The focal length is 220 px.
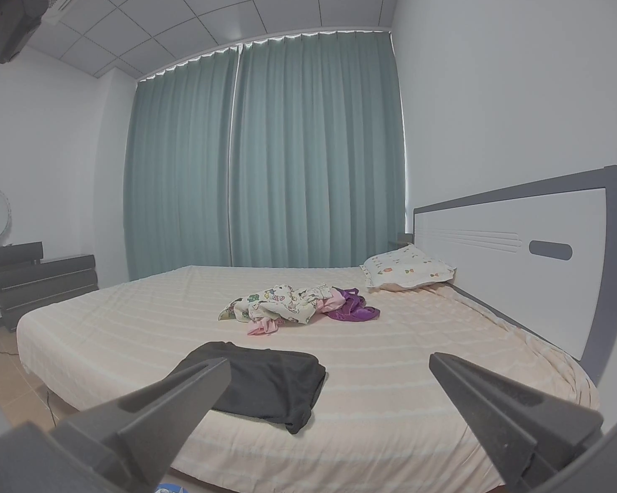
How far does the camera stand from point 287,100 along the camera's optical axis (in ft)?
6.35

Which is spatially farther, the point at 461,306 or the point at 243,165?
the point at 243,165

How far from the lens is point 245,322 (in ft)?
2.38

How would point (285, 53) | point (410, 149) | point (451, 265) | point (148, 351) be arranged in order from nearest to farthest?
point (148, 351) < point (451, 265) < point (410, 149) < point (285, 53)

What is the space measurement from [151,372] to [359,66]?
2.68 m

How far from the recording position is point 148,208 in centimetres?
226.4

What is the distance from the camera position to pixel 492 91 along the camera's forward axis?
0.54 meters

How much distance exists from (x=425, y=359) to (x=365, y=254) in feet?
5.20

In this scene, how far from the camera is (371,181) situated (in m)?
1.91

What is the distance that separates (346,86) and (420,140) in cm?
101.5

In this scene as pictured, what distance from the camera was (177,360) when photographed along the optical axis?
0.47m

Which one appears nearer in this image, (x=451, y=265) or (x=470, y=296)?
(x=470, y=296)

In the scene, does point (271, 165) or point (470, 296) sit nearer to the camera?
point (470, 296)

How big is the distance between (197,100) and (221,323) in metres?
2.53

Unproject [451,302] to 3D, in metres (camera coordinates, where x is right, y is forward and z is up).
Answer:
(0.592, 0.777, -0.234)

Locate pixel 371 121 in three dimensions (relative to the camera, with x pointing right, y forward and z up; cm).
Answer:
(58.1, 183.9, 119.3)

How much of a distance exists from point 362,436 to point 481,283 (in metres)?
0.75

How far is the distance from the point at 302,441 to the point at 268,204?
195.8cm

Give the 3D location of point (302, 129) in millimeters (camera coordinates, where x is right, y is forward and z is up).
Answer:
(-65, 1942, 1116)

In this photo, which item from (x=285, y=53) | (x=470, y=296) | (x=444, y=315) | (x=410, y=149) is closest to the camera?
(x=444, y=315)

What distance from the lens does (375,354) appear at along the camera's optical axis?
0.50 metres

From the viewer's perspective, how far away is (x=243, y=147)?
2040 millimetres

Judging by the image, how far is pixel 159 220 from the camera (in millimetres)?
2257
